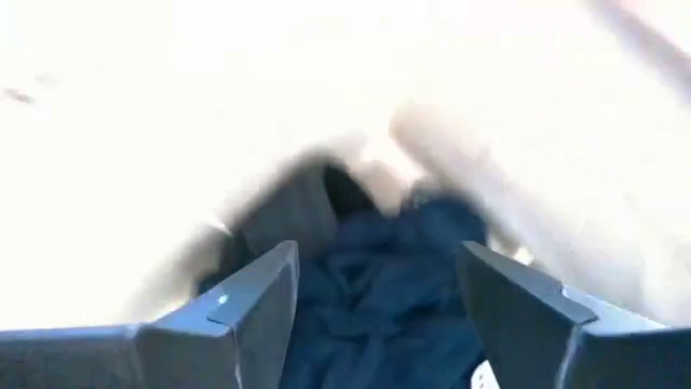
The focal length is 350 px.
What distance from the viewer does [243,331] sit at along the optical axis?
0.063 meters

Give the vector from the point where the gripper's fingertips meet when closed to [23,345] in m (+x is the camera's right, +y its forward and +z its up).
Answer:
(-0.044, -0.074, 0.004)

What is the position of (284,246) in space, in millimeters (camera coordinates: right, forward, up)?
(-20, 99, -15)

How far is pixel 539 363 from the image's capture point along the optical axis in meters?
0.068

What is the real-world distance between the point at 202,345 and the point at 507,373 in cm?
6.6

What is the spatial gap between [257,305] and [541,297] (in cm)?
5.6

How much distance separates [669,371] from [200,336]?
0.062 m

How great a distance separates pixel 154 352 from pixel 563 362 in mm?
65

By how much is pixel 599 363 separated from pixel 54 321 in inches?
9.50

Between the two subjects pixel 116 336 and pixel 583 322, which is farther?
pixel 583 322

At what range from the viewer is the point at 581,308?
0.065 m

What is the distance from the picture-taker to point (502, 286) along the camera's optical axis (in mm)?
80

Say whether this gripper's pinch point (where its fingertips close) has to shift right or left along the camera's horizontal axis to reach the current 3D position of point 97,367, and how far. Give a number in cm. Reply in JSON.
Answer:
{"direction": "left", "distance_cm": 3.7}

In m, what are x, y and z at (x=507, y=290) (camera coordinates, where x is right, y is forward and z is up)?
(0.034, 0.078, -0.021)

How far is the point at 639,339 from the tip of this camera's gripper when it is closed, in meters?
0.068

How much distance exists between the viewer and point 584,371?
57 mm

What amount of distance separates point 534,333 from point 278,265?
0.190 ft

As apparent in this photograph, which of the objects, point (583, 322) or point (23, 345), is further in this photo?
point (583, 322)

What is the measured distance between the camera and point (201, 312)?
63mm

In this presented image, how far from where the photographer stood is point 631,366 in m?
0.049

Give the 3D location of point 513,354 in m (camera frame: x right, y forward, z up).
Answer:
(0.035, 0.077, -0.035)

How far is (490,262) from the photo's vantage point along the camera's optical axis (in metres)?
0.088

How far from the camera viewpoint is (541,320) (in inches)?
2.63
